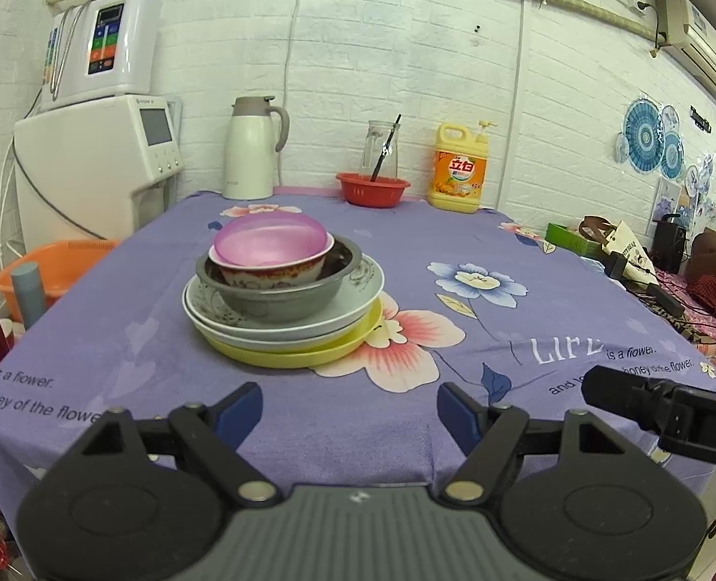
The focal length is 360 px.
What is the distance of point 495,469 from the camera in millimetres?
64

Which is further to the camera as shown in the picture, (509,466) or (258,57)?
(258,57)

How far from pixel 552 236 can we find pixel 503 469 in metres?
1.216

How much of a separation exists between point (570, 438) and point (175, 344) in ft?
0.956

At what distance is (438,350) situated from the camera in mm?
308

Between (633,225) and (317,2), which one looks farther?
(633,225)

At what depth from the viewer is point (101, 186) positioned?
0.634m

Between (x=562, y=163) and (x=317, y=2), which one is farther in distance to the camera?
(x=562, y=163)

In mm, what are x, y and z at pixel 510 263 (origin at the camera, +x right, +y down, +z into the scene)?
(257, -47, 558)

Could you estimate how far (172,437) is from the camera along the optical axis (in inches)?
3.25

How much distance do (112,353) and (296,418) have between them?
0.175 metres

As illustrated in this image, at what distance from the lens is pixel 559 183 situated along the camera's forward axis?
103.5 centimetres

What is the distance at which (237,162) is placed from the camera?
2.526 ft

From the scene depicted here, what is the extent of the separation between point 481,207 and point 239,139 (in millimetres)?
736

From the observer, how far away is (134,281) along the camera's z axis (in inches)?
14.39

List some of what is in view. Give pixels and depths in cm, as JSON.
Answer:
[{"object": "plates", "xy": [300, 333], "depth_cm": 24.9}, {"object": "bowls", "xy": [275, 267], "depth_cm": 25.9}]

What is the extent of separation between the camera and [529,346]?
0.324 meters

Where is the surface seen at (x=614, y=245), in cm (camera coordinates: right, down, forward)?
(82.0, -15.3, 91.1)
